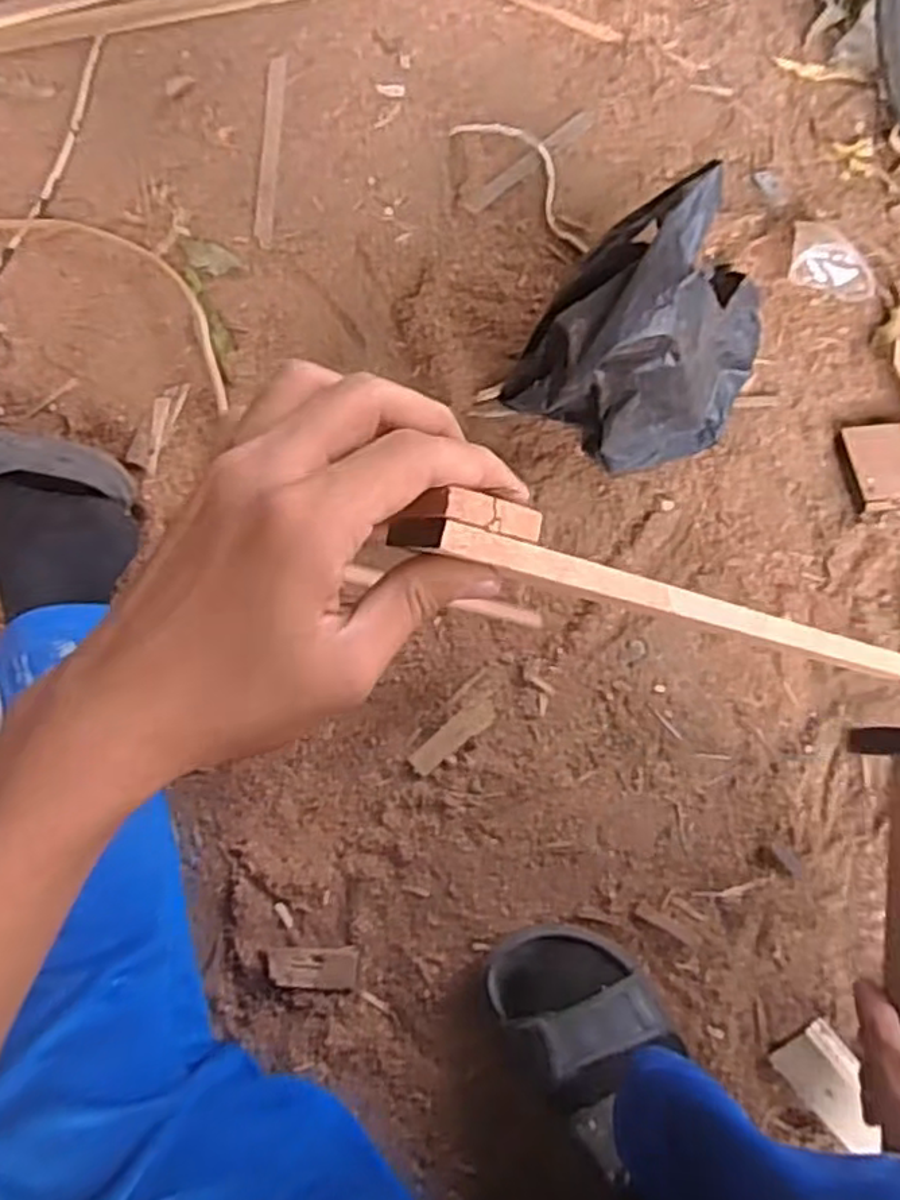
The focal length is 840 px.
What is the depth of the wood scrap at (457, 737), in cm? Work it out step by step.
Edges: (411, 769), (493, 703)
True span ≈ 8.5 cm
Apparent span = √((493 − 411)² + (769 − 703)²) = 105 px
Depth = focal length × true span / apparent span = 840 × 8.5 / 105 = 68.0 cm
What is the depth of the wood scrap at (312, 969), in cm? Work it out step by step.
Edges: (267, 970), (358, 969)
True span ≈ 7.0 cm
Apparent span = √((358 − 267)² + (970 − 969)²) = 91 px
Depth = focal length × true span / apparent span = 840 × 7.0 / 91 = 64.6 cm
